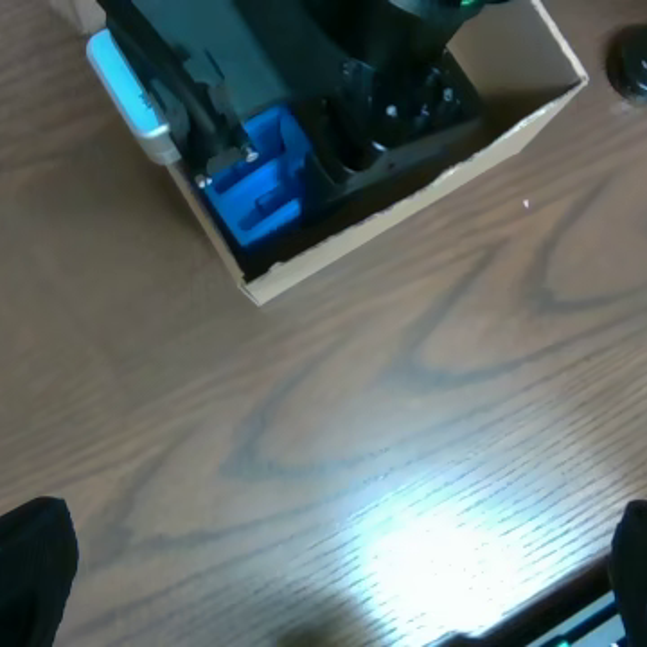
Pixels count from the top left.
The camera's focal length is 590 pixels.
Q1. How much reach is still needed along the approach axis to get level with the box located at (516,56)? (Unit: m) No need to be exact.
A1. ~0.27 meters.

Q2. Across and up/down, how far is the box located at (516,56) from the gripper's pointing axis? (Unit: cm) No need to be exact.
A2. 9 centimeters to the right / 6 centimeters up.

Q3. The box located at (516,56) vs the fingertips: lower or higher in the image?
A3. Higher.

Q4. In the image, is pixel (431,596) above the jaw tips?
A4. No.

